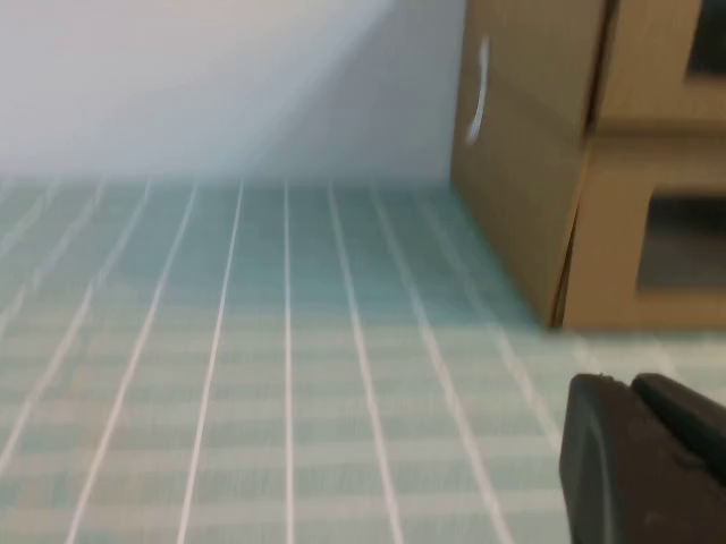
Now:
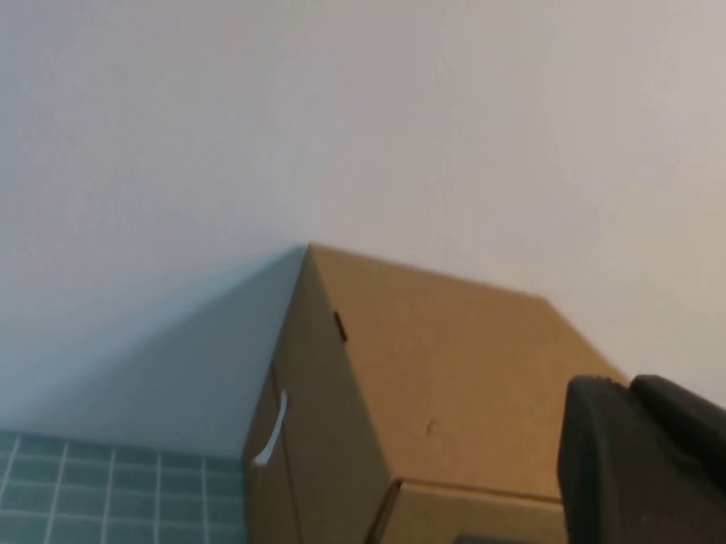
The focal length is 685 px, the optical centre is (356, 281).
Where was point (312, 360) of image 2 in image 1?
out of view
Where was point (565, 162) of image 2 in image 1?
out of view
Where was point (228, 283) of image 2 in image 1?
out of view
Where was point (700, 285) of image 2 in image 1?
out of view
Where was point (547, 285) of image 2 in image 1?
out of view
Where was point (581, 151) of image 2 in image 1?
out of view
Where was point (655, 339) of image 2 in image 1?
out of view
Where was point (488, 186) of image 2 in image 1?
out of view
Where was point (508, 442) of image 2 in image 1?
out of view
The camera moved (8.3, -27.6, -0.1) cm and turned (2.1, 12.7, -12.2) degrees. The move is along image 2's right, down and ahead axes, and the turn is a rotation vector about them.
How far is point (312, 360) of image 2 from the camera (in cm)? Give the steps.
In image 1: out of view, so can't triangulate
Depth by eye ≈ 58.6 cm
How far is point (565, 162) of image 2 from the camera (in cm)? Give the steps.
In image 1: out of view, so can't triangulate
Depth by eye ≈ 67.9 cm
